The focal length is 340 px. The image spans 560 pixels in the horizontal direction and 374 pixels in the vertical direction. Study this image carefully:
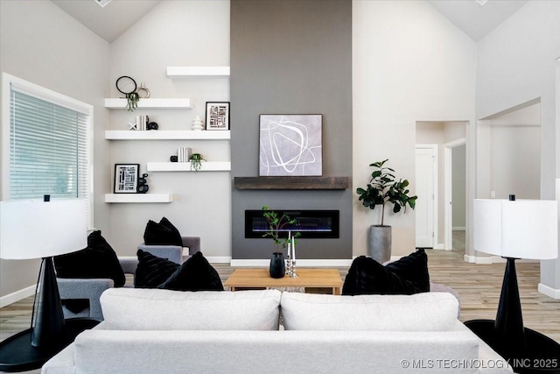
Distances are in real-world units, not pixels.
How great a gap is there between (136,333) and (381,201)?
448cm

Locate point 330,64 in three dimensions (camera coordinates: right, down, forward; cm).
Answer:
(78, -190, 521)

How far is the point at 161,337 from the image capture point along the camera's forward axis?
3.87ft

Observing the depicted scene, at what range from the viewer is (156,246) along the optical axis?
11.8 feet

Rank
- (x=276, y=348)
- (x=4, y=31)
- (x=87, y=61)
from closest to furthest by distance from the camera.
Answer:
1. (x=276, y=348)
2. (x=4, y=31)
3. (x=87, y=61)

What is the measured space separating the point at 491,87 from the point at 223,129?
409cm

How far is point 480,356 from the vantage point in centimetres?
129

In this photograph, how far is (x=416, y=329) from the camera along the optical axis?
4.12 feet

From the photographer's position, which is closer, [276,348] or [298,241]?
[276,348]

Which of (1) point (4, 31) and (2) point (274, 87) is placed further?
(2) point (274, 87)

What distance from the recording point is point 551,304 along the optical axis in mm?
3467

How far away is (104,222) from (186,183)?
4.55 ft

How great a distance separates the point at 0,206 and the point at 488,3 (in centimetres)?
577

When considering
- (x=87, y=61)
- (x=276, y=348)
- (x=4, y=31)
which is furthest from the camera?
(x=87, y=61)

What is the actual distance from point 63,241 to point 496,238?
2.24 m

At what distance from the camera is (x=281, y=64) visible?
522cm

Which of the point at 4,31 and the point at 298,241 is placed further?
the point at 298,241

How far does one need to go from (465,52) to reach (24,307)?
6817 mm

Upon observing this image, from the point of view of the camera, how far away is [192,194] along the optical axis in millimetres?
5430

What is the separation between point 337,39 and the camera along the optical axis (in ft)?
17.1

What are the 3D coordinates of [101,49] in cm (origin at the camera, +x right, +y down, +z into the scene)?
(-274, -210, 514)

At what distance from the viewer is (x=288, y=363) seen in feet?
3.80

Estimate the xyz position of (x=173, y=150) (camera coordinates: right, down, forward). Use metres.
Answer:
(-1.72, -0.59, 5.43)
